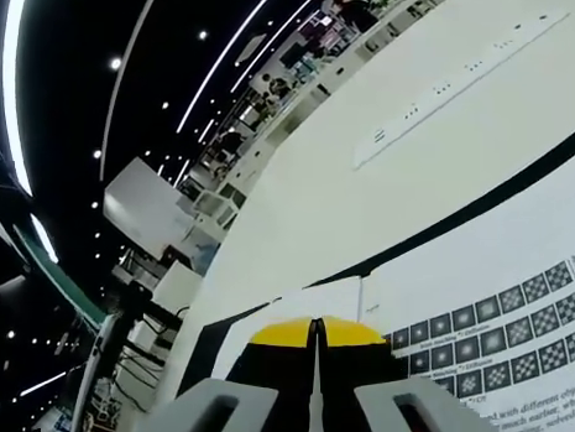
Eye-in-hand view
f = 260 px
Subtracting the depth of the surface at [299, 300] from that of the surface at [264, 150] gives 90 inches.
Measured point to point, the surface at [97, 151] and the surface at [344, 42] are 179 inches apart.
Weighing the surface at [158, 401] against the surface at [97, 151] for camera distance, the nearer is the surface at [158, 401].
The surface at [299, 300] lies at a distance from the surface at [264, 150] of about 95 inches.
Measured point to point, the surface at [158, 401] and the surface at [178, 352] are 4 inches apart.
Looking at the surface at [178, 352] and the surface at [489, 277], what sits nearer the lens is the surface at [489, 277].
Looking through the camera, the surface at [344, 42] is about 154 inches away.
